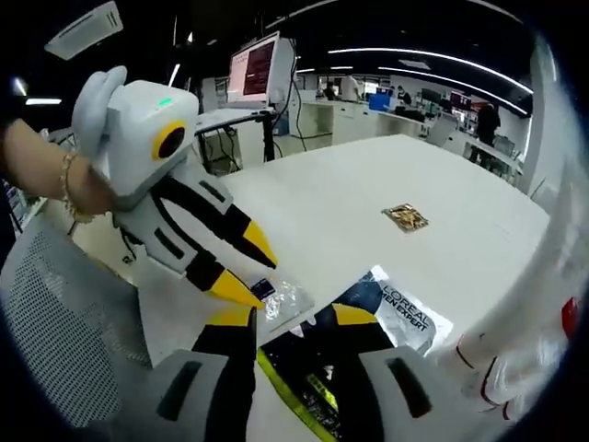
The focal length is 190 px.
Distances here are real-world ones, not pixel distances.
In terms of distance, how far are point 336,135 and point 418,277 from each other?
2.918m

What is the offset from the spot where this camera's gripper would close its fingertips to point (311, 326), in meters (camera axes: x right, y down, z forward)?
(0.006, 0.039, 0.029)

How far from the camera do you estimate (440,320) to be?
13.6 centimetres

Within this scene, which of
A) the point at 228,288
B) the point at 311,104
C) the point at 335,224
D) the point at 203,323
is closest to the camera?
the point at 228,288

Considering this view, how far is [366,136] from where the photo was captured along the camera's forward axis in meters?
2.283

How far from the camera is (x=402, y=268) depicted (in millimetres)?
203

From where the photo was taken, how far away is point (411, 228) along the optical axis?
0.848 feet

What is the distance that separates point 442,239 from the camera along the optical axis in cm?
23.3

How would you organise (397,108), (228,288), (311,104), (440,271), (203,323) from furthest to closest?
(311,104), (397,108), (440,271), (203,323), (228,288)

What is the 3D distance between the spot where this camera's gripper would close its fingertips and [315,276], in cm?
8.0

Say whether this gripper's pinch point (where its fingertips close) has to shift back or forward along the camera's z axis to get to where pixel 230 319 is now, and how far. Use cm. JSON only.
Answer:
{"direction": "back", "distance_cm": 3.9}

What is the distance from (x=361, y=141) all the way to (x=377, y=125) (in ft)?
6.176

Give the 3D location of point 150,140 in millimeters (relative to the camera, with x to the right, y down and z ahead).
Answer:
(-74, -42, 75)

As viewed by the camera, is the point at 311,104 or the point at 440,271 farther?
the point at 311,104

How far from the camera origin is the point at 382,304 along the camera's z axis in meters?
0.165

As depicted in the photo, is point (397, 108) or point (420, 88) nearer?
point (397, 108)

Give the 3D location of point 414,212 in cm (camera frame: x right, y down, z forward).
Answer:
(21.3, -1.6, 29.1)

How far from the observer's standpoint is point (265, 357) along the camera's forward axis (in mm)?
135

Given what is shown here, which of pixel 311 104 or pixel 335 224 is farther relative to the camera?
pixel 311 104

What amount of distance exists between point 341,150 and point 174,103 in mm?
565

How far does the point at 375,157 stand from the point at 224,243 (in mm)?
488

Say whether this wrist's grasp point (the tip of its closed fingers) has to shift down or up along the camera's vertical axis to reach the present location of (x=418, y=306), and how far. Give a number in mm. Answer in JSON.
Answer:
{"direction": "down", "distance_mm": 33}

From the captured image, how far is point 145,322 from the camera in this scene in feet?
0.495

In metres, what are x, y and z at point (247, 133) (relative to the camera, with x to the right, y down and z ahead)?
(-0.484, -0.948, 1.898)

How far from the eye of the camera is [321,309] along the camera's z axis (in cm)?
17.1

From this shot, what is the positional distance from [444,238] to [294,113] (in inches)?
142.01

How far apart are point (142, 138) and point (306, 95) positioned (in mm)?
3770
